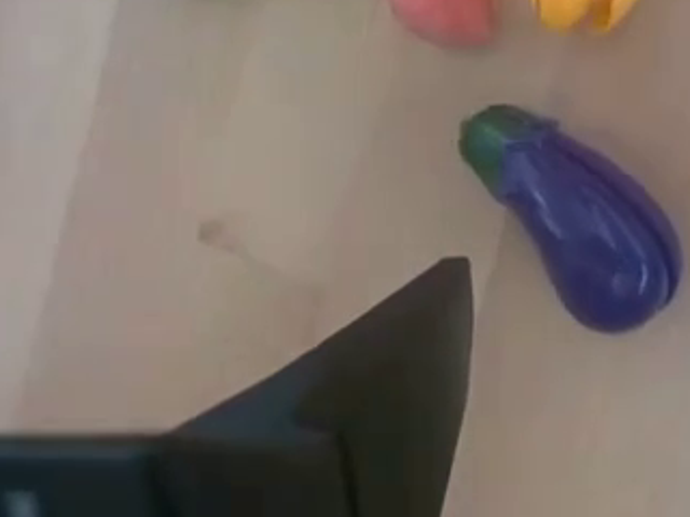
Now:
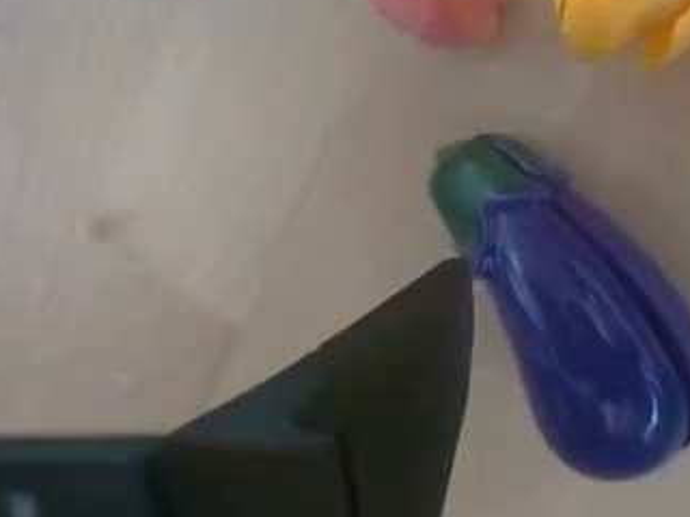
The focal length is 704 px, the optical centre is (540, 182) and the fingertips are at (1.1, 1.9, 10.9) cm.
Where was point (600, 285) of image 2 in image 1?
[600, 197]
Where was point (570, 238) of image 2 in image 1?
[571, 167]
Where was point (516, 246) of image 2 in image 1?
[532, 179]
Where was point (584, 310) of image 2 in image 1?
[590, 217]
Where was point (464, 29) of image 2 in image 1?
[469, 32]
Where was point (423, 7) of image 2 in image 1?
[440, 18]
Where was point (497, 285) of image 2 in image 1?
[522, 209]
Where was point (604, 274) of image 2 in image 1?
[598, 188]
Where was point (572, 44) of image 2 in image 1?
[548, 24]
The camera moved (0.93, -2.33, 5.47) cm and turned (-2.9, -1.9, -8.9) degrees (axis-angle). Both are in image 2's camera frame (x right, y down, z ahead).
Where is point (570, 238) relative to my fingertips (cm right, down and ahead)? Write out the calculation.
In image 1: (571, 167)
Lens distortion: small
Without the rotation = (571, 167) rotated by (2.9, 1.9, 8.9) degrees = (599, 138)
Parallax in y = 138 - 238 = -100 px
Pixels from centre = 138 - 182 = -44 px
Depth = (focal length * move down - pixels from centre * move ahead) / parallax = (704 * (-2.33) - (-44) * 5.47) / (-100) = (-1640.32 - (-240.68)) / (-100) = -1399.64 / (-100) = 14.0 cm
Right of the camera = (x - centre x) * depth / focal length = (570 - 540) * 14.0 / 704 = 0.6 cm
Down from the camera = (y - centre y) * depth / focal length = (238 - 182) * 14.0 / 704 = 1.1 cm
Offset = (right, down, depth) - fingertips = (0.6, 1.1, 14.0) - (1.1, 1.9, 10.9) = (-0.5, -0.8, 3.1) cm
Between the fingers? no
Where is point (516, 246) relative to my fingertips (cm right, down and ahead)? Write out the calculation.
In image 1: (532, 179)
Lens distortion: small
Without the rotation = (532, 179) rotated by (2.9, 1.9, 8.9) degrees = (559, 144)
Parallax in y = 144 - 246 = -102 px
Pixels from centre = 144 - 182 = -38 px
Depth = (focal length * move down - pixels from centre * move ahead) / parallax = (704 * (-2.33) - (-38) * 5.47) / (-102) = (-1640.32 - (-207.86)) / (-102) = -1432.46 / (-102) = 14.0 cm
Right of the camera = (x - centre x) * depth / focal length = (516 - 540) * 14.0 / 704 = -0.5 cm
Down from the camera = (y - centre y) * depth / focal length = (246 - 182) * 14.0 / 704 = 1.3 cm
Offset = (right, down, depth) - fingertips = (-0.5, 1.3, 14.0) - (1.1, 1.9, 10.9) = (-1.6, -0.6, 3.1) cm
Between the fingers? no
